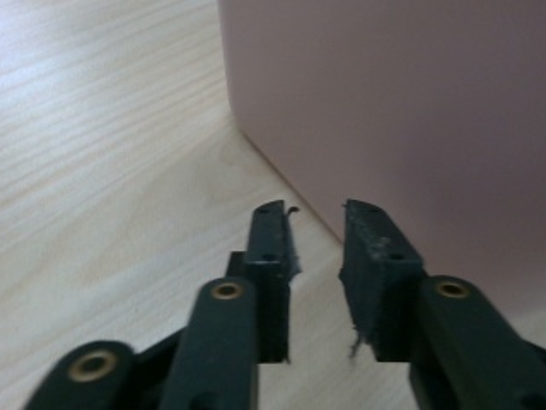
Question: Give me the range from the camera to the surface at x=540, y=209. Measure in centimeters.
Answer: around 7.5 centimeters

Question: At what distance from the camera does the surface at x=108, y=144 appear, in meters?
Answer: around 0.174 meters

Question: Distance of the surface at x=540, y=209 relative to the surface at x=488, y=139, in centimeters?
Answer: around 1.8 centimeters

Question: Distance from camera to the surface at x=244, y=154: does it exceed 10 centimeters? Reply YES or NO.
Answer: YES

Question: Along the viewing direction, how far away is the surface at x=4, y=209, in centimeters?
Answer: around 15.5 centimeters

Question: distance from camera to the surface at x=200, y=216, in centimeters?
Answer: around 15.7 centimeters

